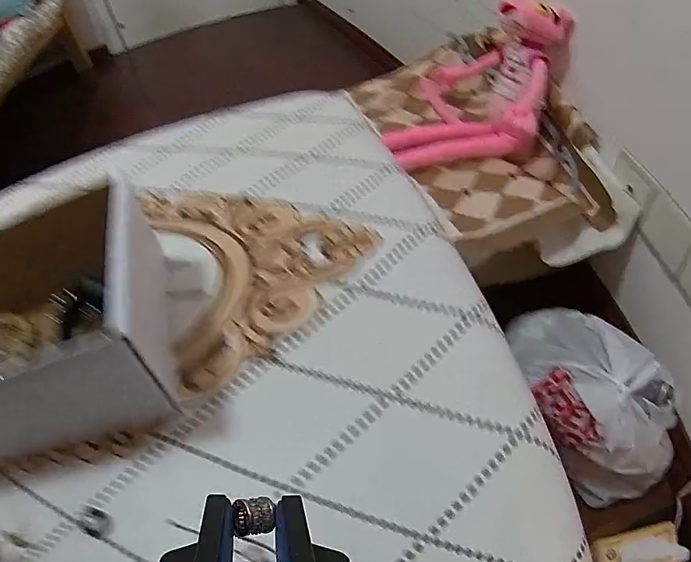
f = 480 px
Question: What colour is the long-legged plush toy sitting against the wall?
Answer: The plush toy is pink.

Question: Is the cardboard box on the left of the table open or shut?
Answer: Open

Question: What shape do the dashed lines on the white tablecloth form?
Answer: The dashed lines form diamond shapes.

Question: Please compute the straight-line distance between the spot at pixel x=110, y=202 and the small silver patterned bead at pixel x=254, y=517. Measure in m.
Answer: 0.205

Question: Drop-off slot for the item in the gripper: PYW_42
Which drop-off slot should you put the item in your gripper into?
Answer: PYW_42

